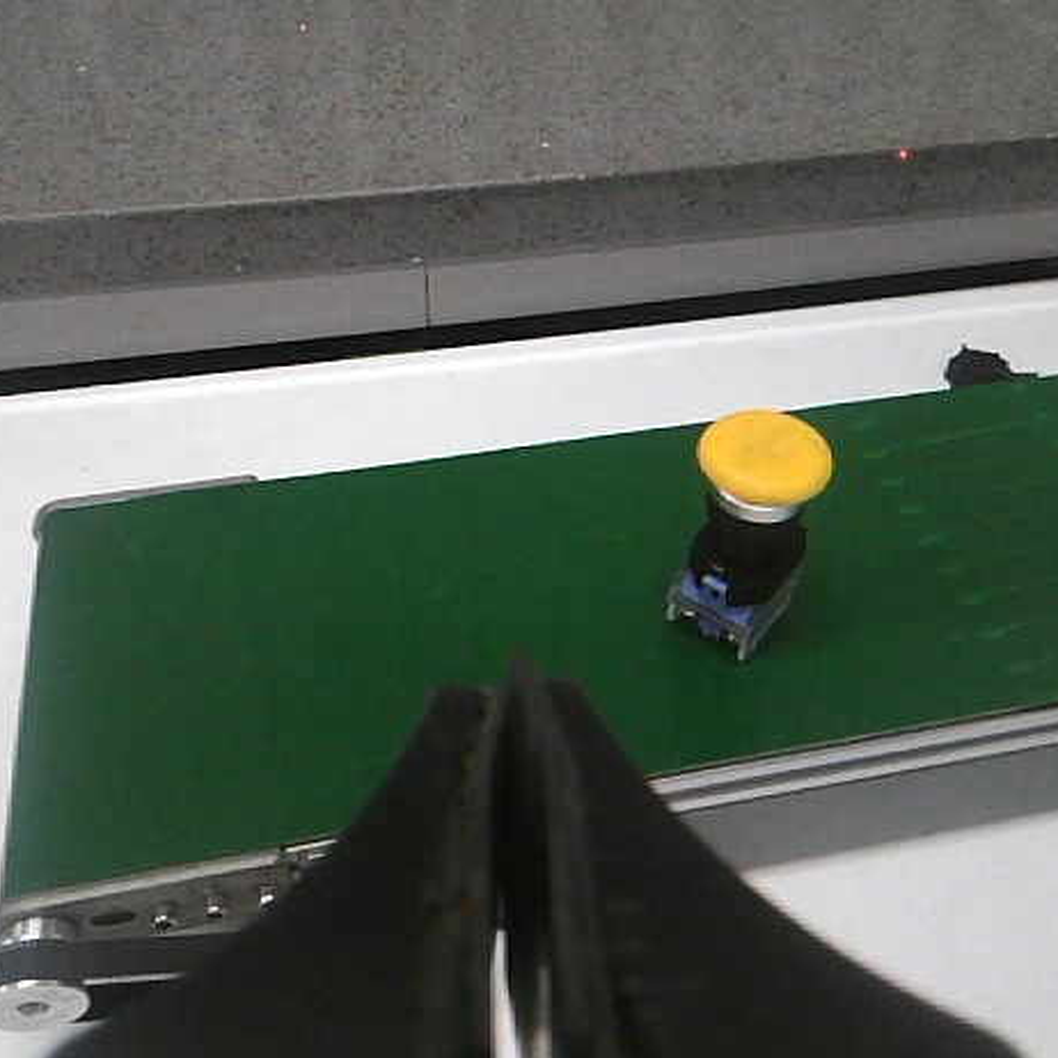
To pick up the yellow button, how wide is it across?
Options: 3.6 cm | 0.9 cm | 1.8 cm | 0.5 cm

3.6 cm

